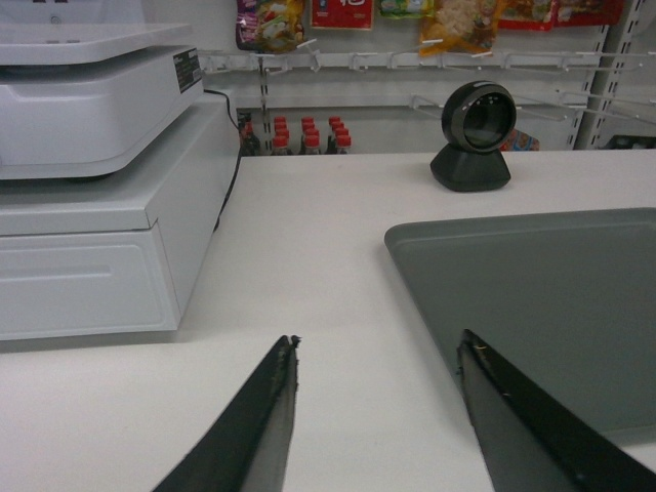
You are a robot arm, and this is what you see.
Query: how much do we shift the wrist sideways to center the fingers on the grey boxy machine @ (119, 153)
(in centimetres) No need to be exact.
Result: 14 cm left or so.
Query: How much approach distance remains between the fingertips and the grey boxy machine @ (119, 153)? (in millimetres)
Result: Still 173 mm.
